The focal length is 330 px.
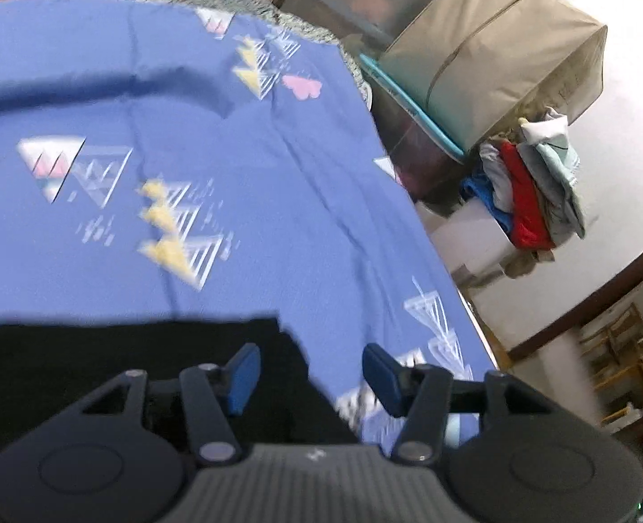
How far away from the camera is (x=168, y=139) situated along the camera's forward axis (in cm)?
36.8

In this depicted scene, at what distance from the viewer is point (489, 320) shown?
1.401 meters

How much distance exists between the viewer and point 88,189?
266 mm

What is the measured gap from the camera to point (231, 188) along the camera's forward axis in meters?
0.378

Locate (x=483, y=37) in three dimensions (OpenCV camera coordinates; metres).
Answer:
(0.324, -0.448, 0.493)

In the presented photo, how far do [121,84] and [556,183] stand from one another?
0.696 meters

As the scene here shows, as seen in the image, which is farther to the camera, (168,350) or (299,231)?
(299,231)

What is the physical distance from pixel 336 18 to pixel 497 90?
561 millimetres

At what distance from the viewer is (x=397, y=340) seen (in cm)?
36.5

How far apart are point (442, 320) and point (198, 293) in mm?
331

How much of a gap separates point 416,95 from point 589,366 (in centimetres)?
230.3

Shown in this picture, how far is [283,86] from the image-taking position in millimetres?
531

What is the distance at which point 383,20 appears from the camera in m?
0.739

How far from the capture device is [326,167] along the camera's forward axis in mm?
515

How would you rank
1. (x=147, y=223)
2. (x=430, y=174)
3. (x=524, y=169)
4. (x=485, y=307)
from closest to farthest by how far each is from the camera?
(x=147, y=223) → (x=524, y=169) → (x=430, y=174) → (x=485, y=307)

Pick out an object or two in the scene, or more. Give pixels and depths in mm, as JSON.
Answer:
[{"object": "dark tub", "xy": [415, 144], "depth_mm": 645}, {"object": "beige storage bag", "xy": [491, 50], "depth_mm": 492}, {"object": "black pants", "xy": [97, 368], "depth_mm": 186}, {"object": "blue patterned sheet", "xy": [227, 154], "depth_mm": 414}]

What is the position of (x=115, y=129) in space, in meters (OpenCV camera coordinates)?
(-0.253, -0.164, 0.329)

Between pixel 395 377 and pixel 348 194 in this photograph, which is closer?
pixel 395 377
